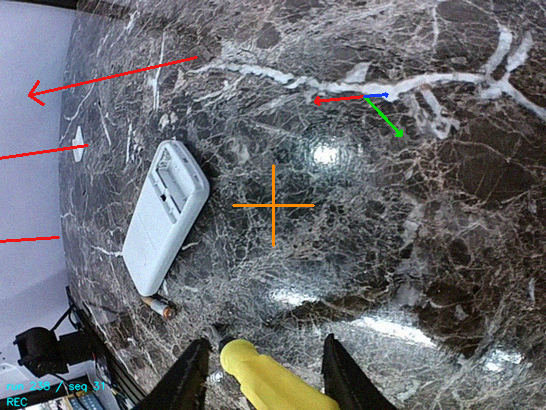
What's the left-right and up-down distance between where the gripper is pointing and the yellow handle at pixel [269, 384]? right by 0.1 centimetres, then down by 0.9 centimetres
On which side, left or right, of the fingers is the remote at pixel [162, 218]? left
